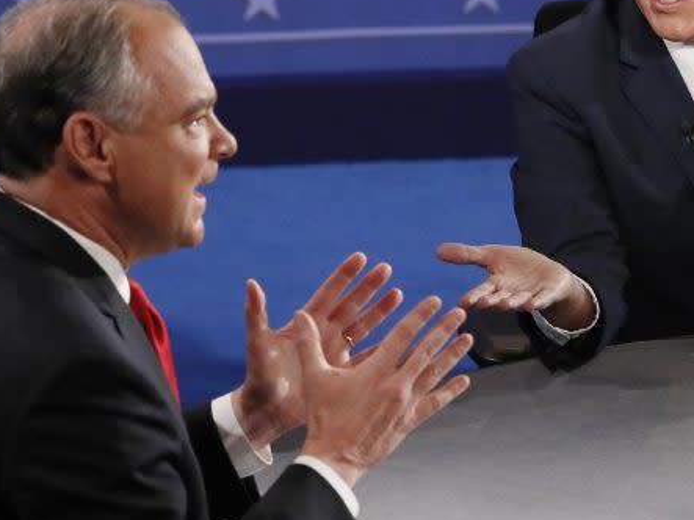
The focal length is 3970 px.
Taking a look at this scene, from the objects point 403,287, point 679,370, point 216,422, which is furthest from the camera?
point 403,287

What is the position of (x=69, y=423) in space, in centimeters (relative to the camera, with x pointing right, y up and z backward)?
(-24, -14, -344)

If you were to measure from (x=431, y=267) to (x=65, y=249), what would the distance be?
8.07 meters

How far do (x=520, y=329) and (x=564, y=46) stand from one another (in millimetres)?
483

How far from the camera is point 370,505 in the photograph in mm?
4718

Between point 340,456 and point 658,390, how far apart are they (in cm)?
160

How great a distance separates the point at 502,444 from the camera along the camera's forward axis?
16.9 feet

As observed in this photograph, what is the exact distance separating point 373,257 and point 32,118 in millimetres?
8276

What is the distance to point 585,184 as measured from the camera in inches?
251

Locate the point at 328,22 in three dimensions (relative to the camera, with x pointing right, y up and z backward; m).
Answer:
(-0.06, 0.80, -13.39)

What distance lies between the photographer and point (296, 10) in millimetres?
13336

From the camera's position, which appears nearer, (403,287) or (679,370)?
(679,370)

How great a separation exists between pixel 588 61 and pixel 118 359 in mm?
3097

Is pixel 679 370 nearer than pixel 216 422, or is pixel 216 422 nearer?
pixel 216 422

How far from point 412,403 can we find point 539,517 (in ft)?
2.21

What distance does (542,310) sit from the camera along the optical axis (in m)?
5.76

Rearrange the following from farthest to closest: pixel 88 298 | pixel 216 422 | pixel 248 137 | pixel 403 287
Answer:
pixel 248 137 → pixel 403 287 → pixel 216 422 → pixel 88 298

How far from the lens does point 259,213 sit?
507 inches

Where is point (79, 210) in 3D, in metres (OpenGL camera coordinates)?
(-0.25, 0.05, -3.78)

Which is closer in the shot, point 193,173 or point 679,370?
point 193,173

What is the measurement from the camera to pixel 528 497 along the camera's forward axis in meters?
4.78

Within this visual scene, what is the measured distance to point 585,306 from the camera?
578cm

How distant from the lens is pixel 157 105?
12.3ft
